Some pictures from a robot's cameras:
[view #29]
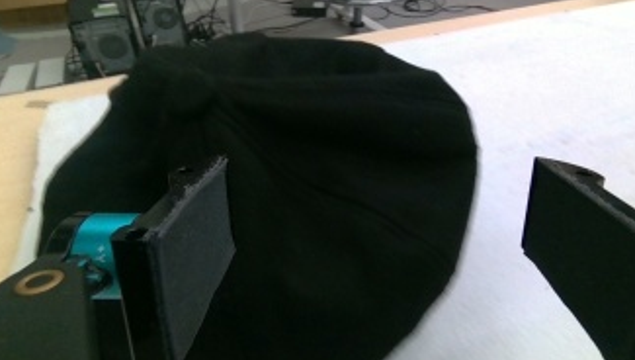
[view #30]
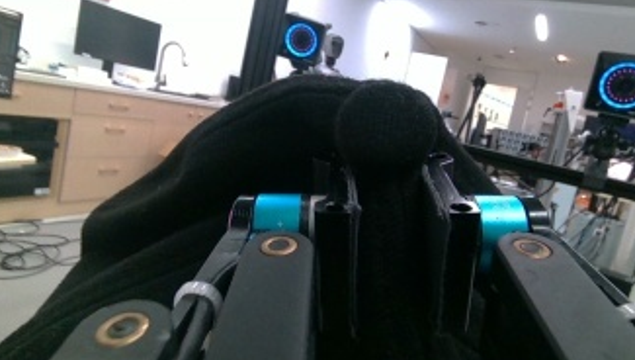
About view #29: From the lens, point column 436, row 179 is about 195 millimetres away.
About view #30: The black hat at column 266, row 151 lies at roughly 116 millimetres from the camera.
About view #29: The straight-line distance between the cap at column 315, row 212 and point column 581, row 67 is 380 millimetres.
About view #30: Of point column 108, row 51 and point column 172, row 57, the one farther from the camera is point column 172, row 57.
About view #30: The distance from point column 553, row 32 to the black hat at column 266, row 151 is 6133 millimetres.
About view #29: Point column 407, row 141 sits 188 millimetres from the camera.
